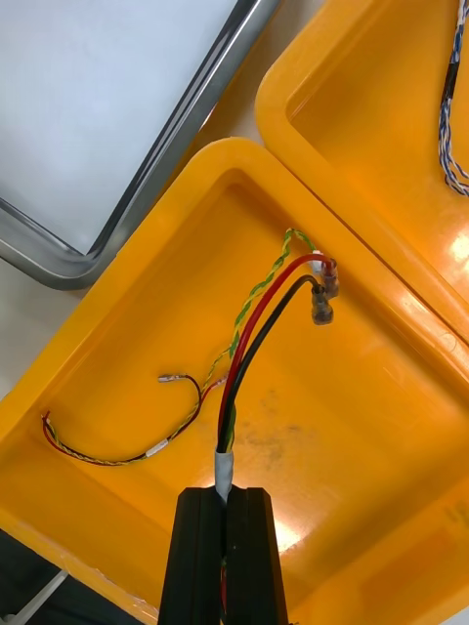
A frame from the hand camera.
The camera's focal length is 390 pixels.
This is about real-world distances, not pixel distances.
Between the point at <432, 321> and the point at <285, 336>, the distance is 10.3 cm.
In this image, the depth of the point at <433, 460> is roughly 31.6 cm.
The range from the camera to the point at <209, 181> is 19.7 cm.
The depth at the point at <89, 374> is 30.4 cm.
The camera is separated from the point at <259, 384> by 30.1 cm.
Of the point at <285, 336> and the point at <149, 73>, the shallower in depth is the point at <149, 73>.
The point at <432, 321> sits 21.5 cm from the camera.
